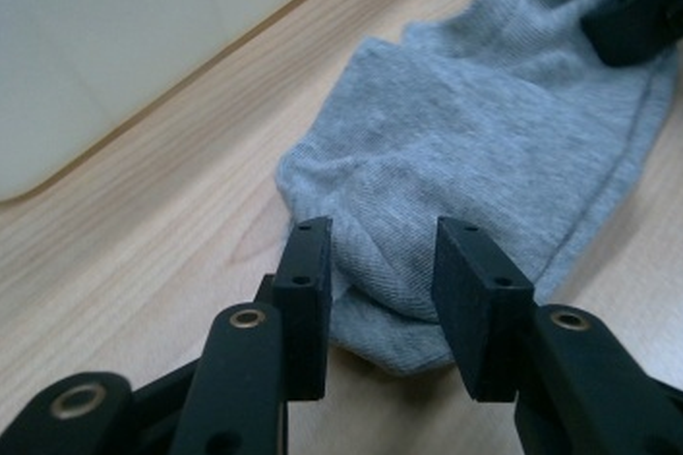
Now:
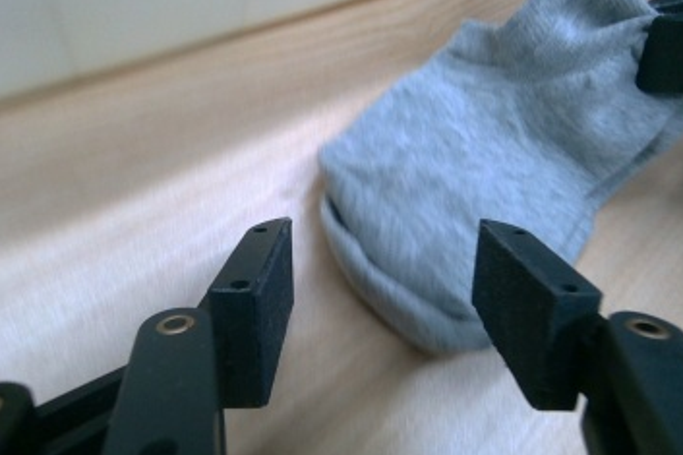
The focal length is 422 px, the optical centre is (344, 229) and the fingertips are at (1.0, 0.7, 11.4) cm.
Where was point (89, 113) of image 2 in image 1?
[131, 149]
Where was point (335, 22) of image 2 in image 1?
[307, 8]
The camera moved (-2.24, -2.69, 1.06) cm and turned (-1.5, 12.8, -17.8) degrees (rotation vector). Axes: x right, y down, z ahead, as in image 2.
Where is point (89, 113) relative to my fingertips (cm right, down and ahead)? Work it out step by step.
Same point in image 1: (131, 149)
Lens distortion: small
Without the rotation = (131, 149) rotated by (1.5, -12.8, 17.8) degrees = (39, 38)
Shift in y = 38 - 113 = -75 px
Pixels from centre = 38 - 229 = -191 px
Depth = (focal length * move down - pixels from centre * move ahead) / shift = (422 * (-2.69) - (-191) * 1.06) / (-75) = (-1135.18 - (-202.46)) / (-75) = -932.72 / (-75) = 12.4 cm
Right of the camera = (x - centre x) * depth / focal length = (89 - 344) * 12.4 / 422 = -7.5 cm
Down from the camera = (y - centre y) * depth / focal length = (113 - 229) * 12.4 / 422 = -3.4 cm
Offset = (right, down, depth) - fingertips = (-7.5, -3.4, 12.4) - (1.0, 0.7, 11.4) = (-8.5, -4.1, 1.0) cm
Between the fingers? no
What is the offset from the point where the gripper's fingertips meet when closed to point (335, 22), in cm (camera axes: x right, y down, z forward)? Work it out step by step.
Same point in image 1: (307, 8)
Lens distortion: small
Without the rotation = (307, 8) rotated by (1.5, -12.8, 17.8) degrees = (285, -28)
Shift in x = 285 - 335 = -50 px
Pixels from centre = 285 - 344 = -59 px
Depth = (focal length * move right - pixels from centre * move ahead) / shift = (422 * (-2.24) - (-59) * 1.06) / (-50) = (-945.28 - (-62.54)) / (-50) = -882.74 / (-50) = 17.7 cm
Right of the camera = (x - centre x) * depth / focal length = (335 - 344) * 17.7 / 422 = -0.4 cm
Down from the camera = (y - centre y) * depth / focal length = (22 - 229) * 17.7 / 422 = -8.7 cm
Offset = (right, down, depth) - fingertips = (-0.4, -8.7, 17.7) - (1.0, 0.7, 11.4) = (-1.4, -9.4, 6.3) cm
Between the fingers? no
